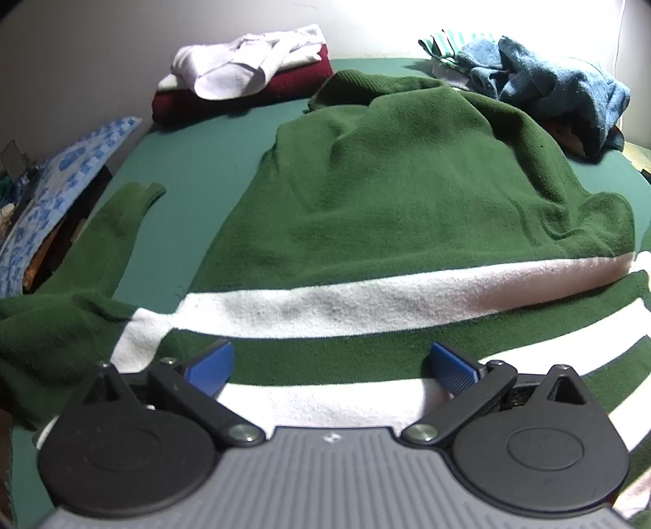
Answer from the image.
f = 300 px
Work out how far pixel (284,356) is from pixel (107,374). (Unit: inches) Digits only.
3.7

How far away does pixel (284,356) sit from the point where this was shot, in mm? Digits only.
155

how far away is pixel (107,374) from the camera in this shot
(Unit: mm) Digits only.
73

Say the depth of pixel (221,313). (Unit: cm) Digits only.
17.3

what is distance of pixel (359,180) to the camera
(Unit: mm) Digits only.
238

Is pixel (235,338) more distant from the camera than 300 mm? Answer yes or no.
no

